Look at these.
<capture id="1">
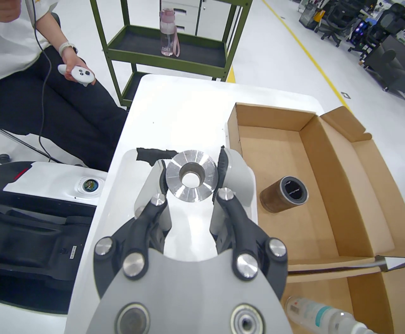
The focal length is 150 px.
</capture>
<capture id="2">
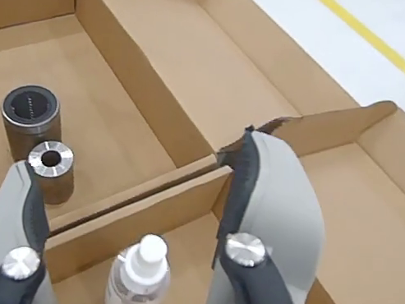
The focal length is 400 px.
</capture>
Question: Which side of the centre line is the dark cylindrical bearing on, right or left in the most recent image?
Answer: Left.

